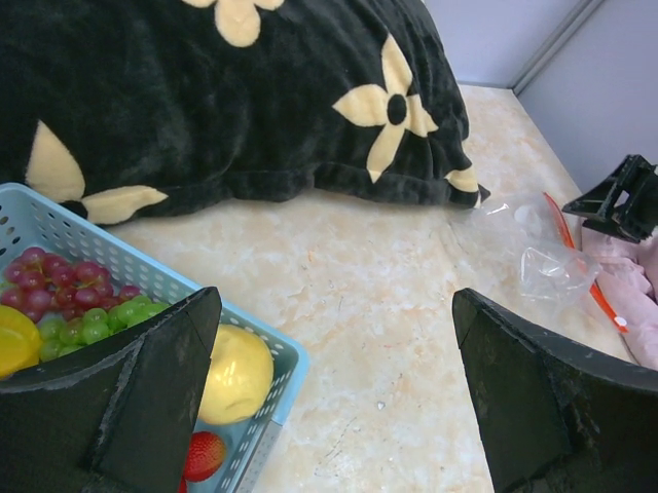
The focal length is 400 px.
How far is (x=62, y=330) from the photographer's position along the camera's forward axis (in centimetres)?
31.1

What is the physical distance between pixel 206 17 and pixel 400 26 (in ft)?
0.759

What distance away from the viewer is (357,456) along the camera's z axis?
0.394m

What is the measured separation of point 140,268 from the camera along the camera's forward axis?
34.2 cm

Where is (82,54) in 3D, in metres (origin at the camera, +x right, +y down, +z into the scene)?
(-0.196, -0.150, 0.310)

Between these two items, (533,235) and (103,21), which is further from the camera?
(533,235)

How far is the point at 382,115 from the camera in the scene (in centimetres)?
45.3

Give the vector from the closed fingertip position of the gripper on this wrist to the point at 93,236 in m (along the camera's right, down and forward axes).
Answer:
(-0.202, -0.028, 0.183)

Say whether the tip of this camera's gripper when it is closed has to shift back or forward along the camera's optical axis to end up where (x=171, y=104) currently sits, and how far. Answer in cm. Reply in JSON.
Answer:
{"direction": "forward", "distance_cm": 20.4}

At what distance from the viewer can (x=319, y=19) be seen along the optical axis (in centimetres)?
39.7

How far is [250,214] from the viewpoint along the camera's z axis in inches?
19.29

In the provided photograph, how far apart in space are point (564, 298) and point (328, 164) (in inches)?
16.65

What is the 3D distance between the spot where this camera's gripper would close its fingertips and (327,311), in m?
0.318

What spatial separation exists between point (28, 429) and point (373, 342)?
0.423 metres

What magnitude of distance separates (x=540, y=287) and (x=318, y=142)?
0.412m

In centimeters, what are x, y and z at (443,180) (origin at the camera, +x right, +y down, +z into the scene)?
(15.2, -9.3, 55.8)

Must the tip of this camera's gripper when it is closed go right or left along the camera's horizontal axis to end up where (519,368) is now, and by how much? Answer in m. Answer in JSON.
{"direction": "right", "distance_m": 0.043}

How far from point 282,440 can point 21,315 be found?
243mm

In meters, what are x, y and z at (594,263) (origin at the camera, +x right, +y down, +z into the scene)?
(0.424, 0.027, 0.647)

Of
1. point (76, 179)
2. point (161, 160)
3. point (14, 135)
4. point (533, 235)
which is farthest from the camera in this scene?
point (533, 235)

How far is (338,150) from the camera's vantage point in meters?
0.464

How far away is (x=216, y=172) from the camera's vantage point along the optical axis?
0.414 meters

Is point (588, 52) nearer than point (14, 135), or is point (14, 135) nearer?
point (14, 135)

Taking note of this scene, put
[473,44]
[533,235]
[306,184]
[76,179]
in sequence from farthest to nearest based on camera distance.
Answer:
[473,44], [533,235], [306,184], [76,179]

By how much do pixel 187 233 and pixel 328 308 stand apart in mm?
180

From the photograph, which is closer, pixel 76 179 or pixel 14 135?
pixel 14 135

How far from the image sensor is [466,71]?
854 millimetres
